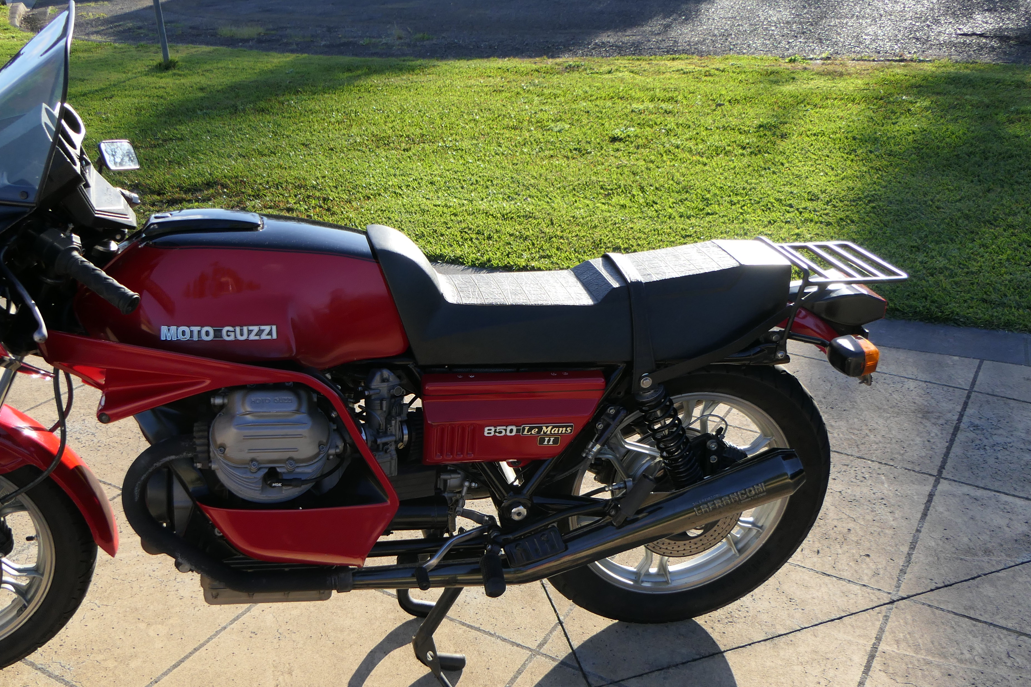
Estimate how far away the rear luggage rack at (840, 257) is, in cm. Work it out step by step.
Endpoints: (756, 239), (907, 277)
True span ≈ 30.0 cm
Span in the image = sqrt((907 - 756)^2 + (277 - 239)^2) = 156 px
Focal length ≈ 1010 px
Depth = focal length * true span / span in the image = 1010 * 30.0 / 156 = 194.2 cm
